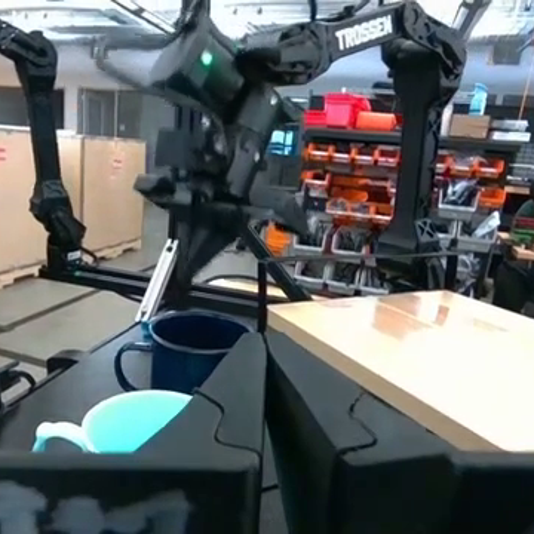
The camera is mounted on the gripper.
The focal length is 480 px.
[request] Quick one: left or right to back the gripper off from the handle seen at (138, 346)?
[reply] right
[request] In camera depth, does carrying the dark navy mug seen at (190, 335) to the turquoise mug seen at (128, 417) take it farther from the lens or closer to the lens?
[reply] closer
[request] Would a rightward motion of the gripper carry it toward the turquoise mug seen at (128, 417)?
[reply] nope
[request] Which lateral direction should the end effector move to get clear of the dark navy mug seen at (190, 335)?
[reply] right
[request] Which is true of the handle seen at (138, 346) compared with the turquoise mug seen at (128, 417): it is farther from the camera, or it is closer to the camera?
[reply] farther
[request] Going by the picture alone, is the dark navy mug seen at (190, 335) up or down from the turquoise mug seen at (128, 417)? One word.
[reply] up
